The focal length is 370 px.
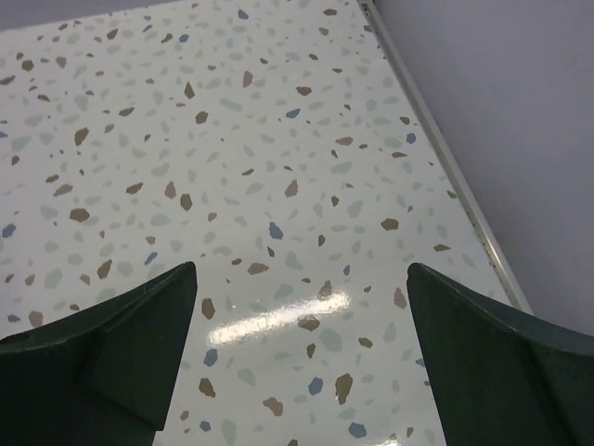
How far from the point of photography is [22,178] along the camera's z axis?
40.0cm

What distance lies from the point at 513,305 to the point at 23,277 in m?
0.49

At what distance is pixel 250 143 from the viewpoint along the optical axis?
428mm

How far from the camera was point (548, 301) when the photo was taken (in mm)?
378

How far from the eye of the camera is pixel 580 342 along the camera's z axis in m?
0.07

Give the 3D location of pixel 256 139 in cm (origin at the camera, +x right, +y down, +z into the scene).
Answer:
(-5.6, -10.4, 43.0)

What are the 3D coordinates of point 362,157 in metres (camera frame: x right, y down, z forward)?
(0.068, -0.083, 0.426)

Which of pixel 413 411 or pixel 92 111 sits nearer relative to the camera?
pixel 413 411

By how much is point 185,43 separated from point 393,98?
28.4 cm

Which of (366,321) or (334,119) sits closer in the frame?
(366,321)

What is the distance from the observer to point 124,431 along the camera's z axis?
0.09 m

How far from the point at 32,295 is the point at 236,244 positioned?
20.4 cm

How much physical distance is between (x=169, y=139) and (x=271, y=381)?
0.951 ft

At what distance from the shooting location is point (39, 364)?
0.07 metres

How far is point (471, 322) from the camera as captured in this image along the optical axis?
9.0cm

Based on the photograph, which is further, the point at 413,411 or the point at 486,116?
the point at 486,116

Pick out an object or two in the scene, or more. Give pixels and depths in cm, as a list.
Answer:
- raised rail (445, 167): 42.7 cm

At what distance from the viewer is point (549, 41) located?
1.005 ft
